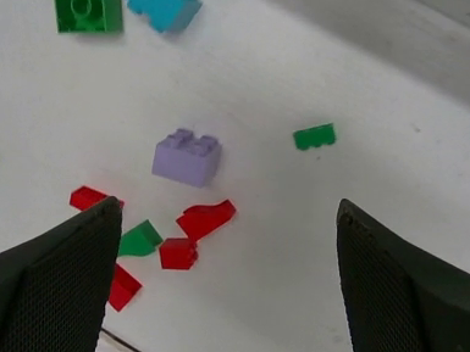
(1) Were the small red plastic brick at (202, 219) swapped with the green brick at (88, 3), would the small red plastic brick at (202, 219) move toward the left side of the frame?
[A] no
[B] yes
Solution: [B] yes
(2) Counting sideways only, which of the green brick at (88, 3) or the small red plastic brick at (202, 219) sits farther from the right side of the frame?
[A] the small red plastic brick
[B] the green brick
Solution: [B] the green brick
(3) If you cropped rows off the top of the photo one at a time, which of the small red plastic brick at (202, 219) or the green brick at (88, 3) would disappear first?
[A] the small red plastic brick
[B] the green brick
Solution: [B] the green brick
